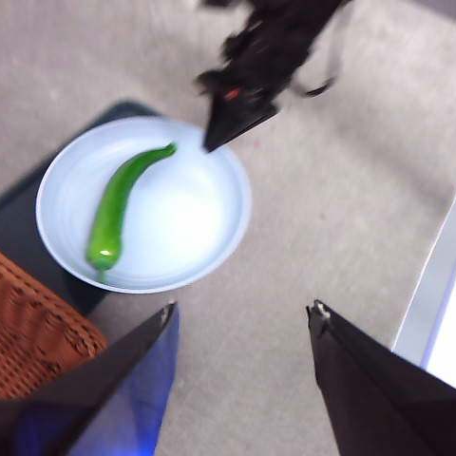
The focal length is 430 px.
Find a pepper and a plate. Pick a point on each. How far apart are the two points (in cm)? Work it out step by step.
Pepper: at (104, 249), depth ≈ 41.0 cm
Plate: at (188, 206), depth ≈ 48.2 cm
Gap across the image ≈ 8.3 cm
Depth gap = 48.2 - 41.0 = 7.2 cm
Straight-line distance = √(gap across the image² + depth gap²) = √(8.3² + 7.2²) = 11.0 cm
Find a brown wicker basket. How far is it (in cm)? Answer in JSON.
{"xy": [7, 336], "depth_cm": 38.5}
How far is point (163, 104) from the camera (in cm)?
57.2
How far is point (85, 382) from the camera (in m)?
0.084
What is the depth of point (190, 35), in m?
0.654
